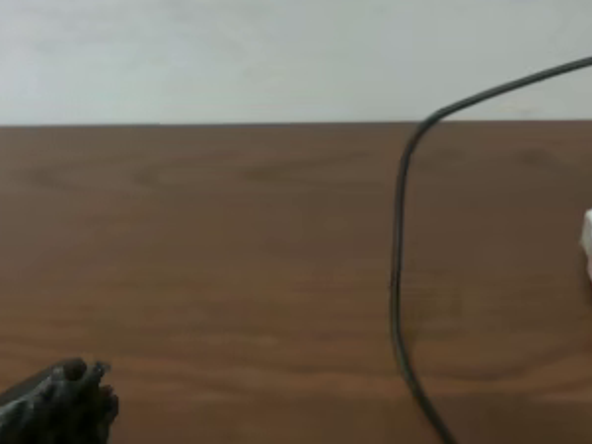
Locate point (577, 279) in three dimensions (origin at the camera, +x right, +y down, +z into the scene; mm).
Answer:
(175, 36, 380)

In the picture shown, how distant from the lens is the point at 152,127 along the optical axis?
26.08 inches

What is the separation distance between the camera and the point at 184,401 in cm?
34.7

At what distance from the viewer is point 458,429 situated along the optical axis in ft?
0.994

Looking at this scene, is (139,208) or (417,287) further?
(139,208)

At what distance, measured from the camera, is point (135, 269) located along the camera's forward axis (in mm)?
455

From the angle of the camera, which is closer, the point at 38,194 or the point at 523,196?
the point at 523,196

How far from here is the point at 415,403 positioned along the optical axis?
0.320m

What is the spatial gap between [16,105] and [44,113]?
0.027 meters

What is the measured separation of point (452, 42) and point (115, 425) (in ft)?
1.357

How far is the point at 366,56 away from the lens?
58.3 centimetres

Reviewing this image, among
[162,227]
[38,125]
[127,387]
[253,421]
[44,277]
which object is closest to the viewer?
[253,421]

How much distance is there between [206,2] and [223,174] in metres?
0.159

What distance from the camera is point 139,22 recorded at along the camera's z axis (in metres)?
0.603

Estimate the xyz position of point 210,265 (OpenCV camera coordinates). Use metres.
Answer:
(-0.055, 0.028, 0.446)

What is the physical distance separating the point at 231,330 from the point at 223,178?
0.631 ft

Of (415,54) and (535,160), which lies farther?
(415,54)

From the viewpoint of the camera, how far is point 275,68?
60.5 cm

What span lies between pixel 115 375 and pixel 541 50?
0.439 m

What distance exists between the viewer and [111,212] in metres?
0.527

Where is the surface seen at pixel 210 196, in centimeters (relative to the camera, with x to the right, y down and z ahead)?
(-6.5, -2.1, 52.6)

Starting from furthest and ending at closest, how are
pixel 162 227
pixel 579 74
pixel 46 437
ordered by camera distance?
pixel 579 74 > pixel 162 227 > pixel 46 437

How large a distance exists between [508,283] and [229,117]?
13.68 inches
